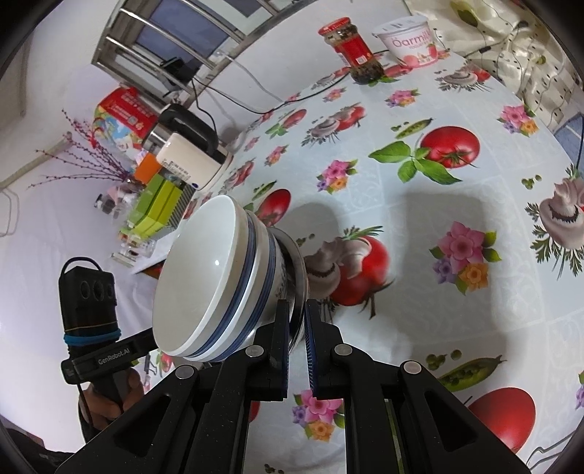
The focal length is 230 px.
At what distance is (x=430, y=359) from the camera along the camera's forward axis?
118mm

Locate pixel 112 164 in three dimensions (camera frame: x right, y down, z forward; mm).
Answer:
(-882, -412, 785)

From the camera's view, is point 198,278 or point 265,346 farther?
point 198,278

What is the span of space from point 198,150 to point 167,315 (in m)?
0.489

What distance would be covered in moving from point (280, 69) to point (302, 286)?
2.266ft

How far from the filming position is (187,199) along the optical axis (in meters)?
0.669

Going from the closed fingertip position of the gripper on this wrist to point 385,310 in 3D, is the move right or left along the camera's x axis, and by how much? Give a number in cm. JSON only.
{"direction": "right", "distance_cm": 7.1}

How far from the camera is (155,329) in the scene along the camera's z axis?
0.430 feet

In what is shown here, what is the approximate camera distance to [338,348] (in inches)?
2.89

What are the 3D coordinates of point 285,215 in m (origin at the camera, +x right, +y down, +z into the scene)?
(-0.008, -0.042, 0.292)

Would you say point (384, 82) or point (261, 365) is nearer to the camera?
point (261, 365)

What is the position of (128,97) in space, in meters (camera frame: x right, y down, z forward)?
(-0.619, -0.574, 0.534)

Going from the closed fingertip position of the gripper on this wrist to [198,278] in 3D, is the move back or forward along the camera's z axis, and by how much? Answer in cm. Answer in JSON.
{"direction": "forward", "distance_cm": 3.6}

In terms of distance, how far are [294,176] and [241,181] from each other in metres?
0.168

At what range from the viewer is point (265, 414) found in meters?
0.179

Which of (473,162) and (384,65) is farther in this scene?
(384,65)

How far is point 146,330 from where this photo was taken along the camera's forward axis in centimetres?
15.2

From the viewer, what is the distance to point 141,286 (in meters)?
1.074

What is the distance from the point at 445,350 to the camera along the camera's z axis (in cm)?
11.4

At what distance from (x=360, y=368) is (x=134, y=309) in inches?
53.22

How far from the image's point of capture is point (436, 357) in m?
0.117

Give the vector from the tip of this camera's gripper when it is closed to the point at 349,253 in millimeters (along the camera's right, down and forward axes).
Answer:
(53, -31, 74)

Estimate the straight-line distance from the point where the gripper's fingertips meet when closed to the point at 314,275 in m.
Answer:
0.094

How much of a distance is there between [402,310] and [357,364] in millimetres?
104

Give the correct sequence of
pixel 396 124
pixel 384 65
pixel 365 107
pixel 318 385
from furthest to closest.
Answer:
pixel 384 65, pixel 365 107, pixel 396 124, pixel 318 385

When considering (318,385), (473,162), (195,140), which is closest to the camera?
(318,385)

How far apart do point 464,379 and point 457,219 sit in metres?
0.122
